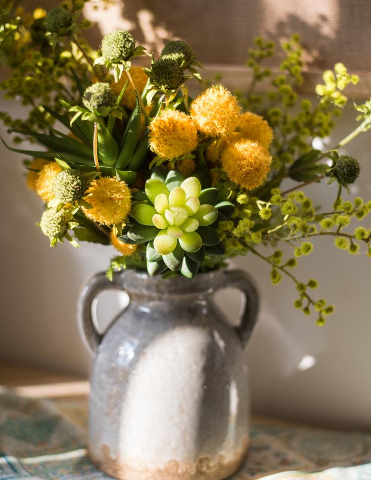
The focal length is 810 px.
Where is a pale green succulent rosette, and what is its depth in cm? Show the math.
Pixel: (174, 223)
Endpoints: (169, 269), (180, 174)
Span in the image = √((180 − 169)² + (269 − 174)²) = 96 px
Physical span ≈ 8.0 cm
Distance = focal length × physical span ÷ span in the image = 810 × 8.0 ÷ 96 = 67.5 cm
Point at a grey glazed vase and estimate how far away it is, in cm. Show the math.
Pixel: (168, 378)
Endpoints: (165, 479), (173, 278)
Span in the image = √((173 − 165)² + (479 − 278)²) = 201 px
Physical span ≈ 19.2 cm
Distance = focal length × physical span ÷ span in the image = 810 × 19.2 ÷ 201 = 77.4 cm
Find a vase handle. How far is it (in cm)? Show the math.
Pixel: (87, 304)
Endpoints: (85, 345), (103, 271)
Span in the image = √((103 − 85)² + (345 − 271)²) = 76 px
Physical span ≈ 7.5 cm
Distance = focal length × physical span ÷ span in the image = 810 × 7.5 ÷ 76 = 79.9 cm
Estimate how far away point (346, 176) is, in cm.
69.9
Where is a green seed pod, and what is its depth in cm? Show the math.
Pixel: (69, 185)
Endpoints: (55, 195), (85, 175)
Span in the image = √((85 − 55)² + (195 − 175)²) = 36 px
Physical span ≈ 2.9 cm
Distance = focal length × physical span ÷ span in the image = 810 × 2.9 ÷ 36 = 65.2 cm
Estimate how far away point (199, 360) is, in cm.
76.9
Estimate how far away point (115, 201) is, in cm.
66.2
